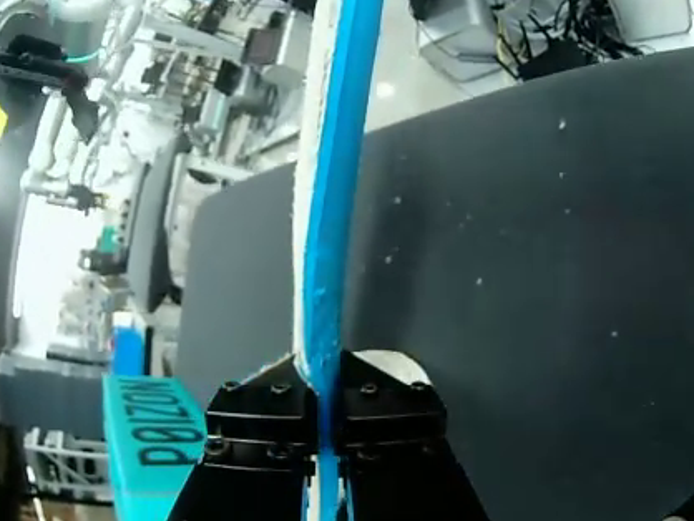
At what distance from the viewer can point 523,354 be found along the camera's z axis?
162mm

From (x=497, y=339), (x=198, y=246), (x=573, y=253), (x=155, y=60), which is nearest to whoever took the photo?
(x=573, y=253)

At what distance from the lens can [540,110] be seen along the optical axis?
166mm

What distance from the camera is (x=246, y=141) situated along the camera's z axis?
7.745 ft

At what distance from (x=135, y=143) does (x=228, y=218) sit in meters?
4.011

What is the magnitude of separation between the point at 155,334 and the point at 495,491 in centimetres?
134.2

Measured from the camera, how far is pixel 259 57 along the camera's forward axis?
1.596 meters

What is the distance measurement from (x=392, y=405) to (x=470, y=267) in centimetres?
13.3

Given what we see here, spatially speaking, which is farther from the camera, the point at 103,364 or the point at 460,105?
the point at 103,364

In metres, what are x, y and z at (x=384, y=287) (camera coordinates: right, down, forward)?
(0.026, 0.020, 0.247)

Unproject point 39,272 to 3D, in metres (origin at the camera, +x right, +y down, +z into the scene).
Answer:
(-4.122, 0.292, 3.384)

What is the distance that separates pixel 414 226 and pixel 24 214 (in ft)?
17.011

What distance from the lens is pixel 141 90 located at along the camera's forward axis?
2765 mm

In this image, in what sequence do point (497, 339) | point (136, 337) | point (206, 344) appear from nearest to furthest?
point (497, 339), point (206, 344), point (136, 337)

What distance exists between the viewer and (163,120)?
341.2 cm

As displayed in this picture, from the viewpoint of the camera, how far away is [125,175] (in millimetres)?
3532

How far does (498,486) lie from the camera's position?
5.96 inches

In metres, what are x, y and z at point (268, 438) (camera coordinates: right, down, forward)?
(-0.018, 0.044, 0.077)

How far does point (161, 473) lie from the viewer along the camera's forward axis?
11.37 inches

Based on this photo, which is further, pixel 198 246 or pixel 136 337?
pixel 136 337

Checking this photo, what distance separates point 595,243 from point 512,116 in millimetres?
91

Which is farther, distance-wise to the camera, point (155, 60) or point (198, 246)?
point (155, 60)

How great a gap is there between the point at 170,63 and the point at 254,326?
336.7cm
